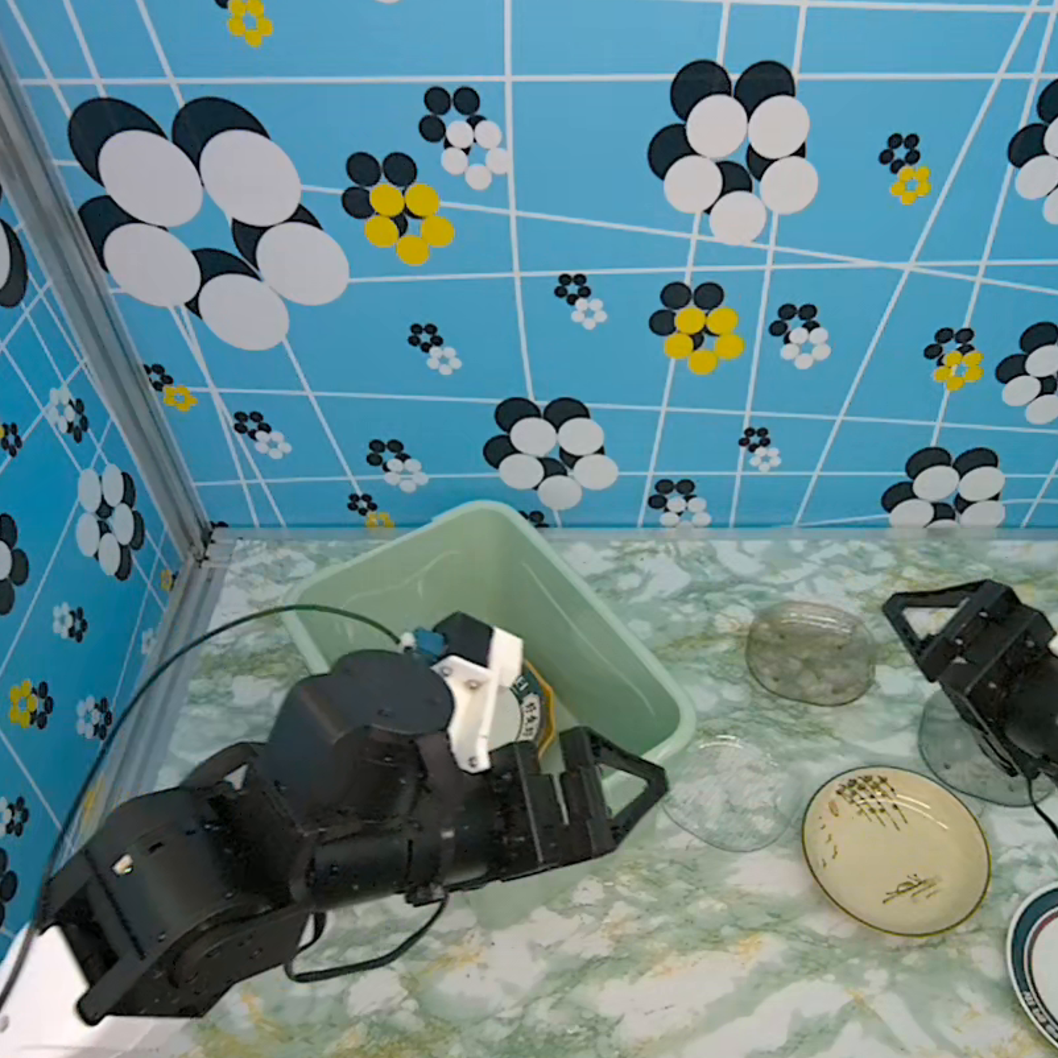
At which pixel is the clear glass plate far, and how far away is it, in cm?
(815, 652), 111.4 cm
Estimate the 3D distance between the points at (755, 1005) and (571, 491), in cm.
64.6
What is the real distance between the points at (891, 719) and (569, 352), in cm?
53.4
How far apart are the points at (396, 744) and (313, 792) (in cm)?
3.8
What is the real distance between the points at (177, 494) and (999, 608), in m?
0.986
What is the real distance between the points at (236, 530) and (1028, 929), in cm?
102.5
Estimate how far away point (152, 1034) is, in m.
0.392
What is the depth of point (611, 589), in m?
1.177
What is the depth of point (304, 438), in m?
1.158
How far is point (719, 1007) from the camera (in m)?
0.864
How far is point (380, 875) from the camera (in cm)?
45.2
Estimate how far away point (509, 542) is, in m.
0.979
